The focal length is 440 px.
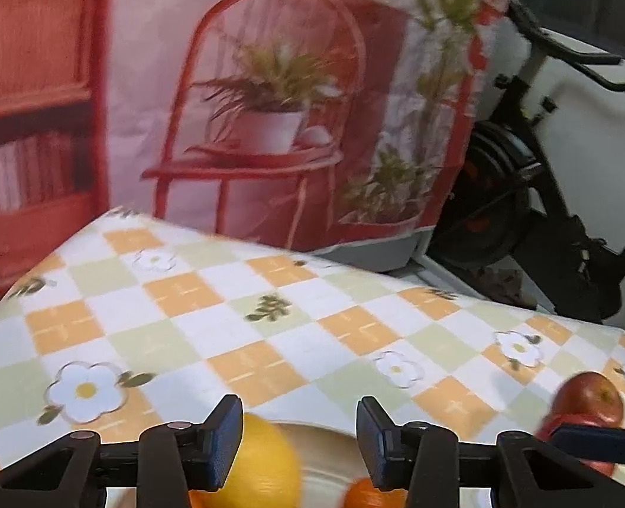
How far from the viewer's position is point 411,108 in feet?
3.430

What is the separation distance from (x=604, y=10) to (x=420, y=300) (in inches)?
61.61

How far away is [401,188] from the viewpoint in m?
1.178

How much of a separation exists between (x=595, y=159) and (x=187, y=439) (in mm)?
1580

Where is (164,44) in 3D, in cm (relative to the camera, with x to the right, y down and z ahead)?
(-22.0, -32.4, 59.4)

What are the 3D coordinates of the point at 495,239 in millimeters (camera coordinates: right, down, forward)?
(594, -58, 1352)

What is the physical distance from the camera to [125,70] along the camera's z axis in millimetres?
574

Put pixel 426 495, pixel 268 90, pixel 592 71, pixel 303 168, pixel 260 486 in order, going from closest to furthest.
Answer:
pixel 426 495 < pixel 260 486 < pixel 268 90 < pixel 303 168 < pixel 592 71

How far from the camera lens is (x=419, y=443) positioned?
3.99 inches

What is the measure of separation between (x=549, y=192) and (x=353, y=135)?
654 millimetres

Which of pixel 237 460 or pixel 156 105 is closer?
pixel 237 460

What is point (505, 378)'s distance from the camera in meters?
0.361

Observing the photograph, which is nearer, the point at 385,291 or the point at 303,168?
the point at 385,291

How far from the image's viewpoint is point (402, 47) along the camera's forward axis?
917mm

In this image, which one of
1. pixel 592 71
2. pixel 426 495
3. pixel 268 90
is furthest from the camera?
pixel 592 71

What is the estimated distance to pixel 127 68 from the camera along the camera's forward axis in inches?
22.64

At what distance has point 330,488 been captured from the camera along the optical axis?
22.7 cm

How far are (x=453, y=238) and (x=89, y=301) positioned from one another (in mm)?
1310

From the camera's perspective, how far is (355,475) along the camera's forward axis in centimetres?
23.2

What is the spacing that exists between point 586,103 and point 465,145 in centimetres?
52.4

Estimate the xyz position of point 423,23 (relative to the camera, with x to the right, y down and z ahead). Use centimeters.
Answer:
(26.1, -54.5, 91.5)

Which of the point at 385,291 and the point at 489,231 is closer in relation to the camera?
the point at 385,291

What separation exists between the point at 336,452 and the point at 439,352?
0.172m
